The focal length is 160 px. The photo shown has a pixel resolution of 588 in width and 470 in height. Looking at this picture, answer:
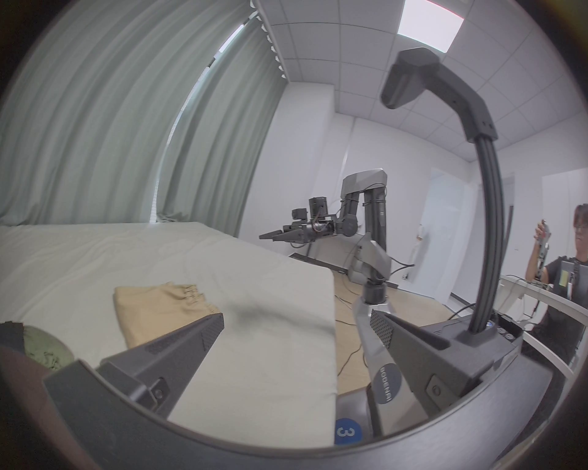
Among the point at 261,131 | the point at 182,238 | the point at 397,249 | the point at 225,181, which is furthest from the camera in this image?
the point at 397,249

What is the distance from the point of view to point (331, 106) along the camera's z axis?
222.5 cm

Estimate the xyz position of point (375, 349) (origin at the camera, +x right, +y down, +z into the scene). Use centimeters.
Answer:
(19.3, 27.3, 30.0)

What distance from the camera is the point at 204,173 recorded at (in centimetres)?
146.9

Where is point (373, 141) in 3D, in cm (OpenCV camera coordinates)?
(149.0, -176.3, 252.9)

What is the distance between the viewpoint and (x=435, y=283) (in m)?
2.695

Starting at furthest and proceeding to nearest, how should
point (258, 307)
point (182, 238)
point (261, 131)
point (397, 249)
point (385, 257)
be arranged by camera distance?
point (397, 249), point (261, 131), point (182, 238), point (258, 307), point (385, 257)

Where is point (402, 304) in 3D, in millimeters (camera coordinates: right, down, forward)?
(1702, 1079, 2063)

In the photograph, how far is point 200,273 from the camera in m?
0.614

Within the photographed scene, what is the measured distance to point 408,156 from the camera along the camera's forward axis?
7.828 feet

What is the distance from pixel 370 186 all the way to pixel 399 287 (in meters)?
3.392

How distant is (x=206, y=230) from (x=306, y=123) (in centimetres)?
204.0

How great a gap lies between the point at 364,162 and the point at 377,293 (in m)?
2.803

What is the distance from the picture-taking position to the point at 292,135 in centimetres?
213.0

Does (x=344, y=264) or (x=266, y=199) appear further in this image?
(x=344, y=264)

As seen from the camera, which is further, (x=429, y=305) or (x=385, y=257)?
(x=429, y=305)

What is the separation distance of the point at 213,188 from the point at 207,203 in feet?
0.626

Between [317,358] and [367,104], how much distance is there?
131.34 inches

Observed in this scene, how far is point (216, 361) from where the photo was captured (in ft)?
0.894

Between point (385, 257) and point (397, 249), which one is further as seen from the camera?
point (397, 249)

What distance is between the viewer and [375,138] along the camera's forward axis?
251.3 cm

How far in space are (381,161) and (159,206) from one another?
3274mm

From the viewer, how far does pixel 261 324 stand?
0.453m
